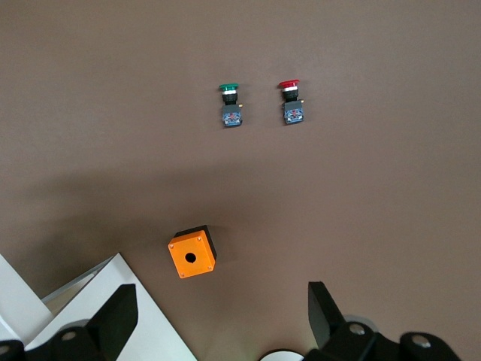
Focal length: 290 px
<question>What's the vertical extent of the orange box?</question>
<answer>6.1cm</answer>
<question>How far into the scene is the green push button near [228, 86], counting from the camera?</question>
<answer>54.3cm</answer>
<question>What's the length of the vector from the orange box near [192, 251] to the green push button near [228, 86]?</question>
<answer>32.7cm</answer>
